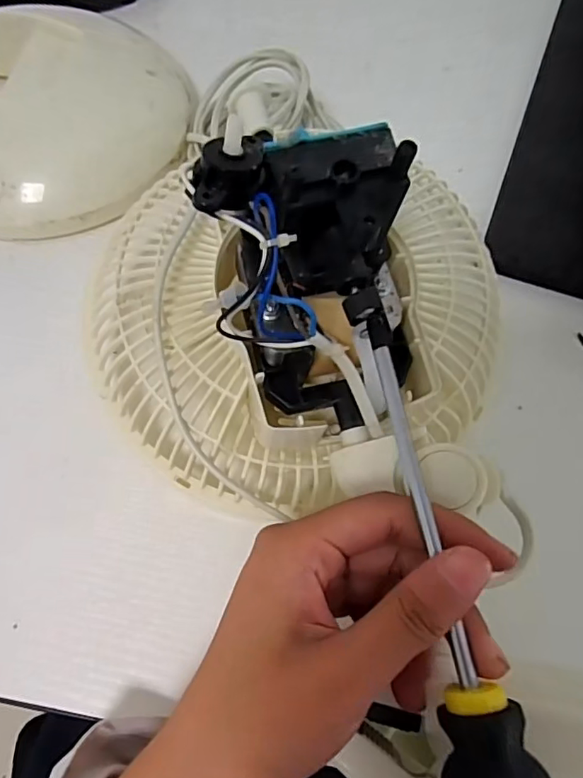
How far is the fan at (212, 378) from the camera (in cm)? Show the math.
Endpoints: (283, 48), (283, 521)
Physical size: about 20.5 cm
Apparent size = 521 - 48 = 473 px
Focal length: about 520 px
Depth = focal length * physical size / apparent size = 520 * 20.5 / 473 = 22.5 cm
